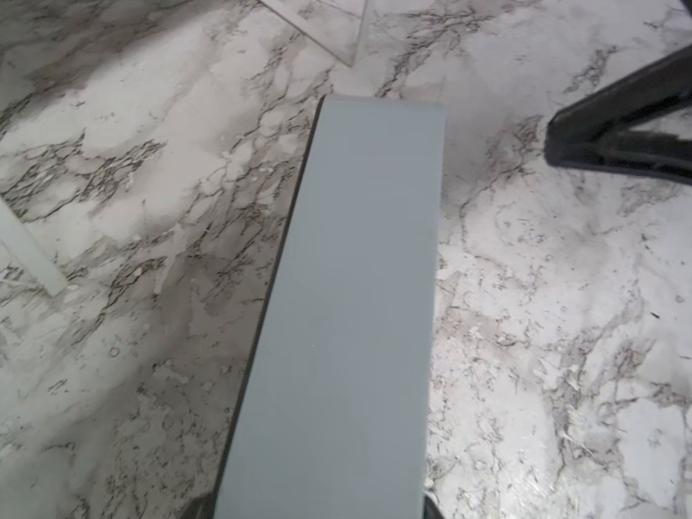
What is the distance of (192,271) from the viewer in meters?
0.244

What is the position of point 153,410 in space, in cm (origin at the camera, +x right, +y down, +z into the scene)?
(-10.0, 7.4, 20.5)

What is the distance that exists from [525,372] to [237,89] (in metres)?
0.271

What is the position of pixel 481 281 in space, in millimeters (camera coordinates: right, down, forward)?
(87, 14, 284)

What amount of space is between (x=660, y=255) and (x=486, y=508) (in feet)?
0.723

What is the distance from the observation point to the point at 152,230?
9.88 inches

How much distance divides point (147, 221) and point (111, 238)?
2.3 centimetres

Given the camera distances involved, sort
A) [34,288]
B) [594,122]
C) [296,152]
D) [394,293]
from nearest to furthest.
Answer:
[394,293]
[594,122]
[34,288]
[296,152]

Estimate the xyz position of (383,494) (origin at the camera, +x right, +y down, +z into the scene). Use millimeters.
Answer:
(7, 43, 82)

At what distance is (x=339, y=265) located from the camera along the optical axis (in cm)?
10.7

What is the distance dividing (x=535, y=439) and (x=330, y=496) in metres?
0.202

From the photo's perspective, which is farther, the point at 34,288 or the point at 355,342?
the point at 34,288

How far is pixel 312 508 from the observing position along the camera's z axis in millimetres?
78

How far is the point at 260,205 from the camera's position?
0.276 metres

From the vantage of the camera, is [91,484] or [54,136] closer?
[91,484]

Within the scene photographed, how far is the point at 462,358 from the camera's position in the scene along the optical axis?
25.6cm

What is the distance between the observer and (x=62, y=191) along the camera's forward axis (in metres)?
0.250

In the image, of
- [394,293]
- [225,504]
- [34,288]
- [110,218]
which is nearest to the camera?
[225,504]

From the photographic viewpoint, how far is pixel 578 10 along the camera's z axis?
0.458 meters

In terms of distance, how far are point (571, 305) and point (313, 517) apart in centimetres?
26.1

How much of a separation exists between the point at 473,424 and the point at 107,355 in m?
0.204

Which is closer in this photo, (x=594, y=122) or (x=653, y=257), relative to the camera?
(x=594, y=122)

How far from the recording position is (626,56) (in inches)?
17.14
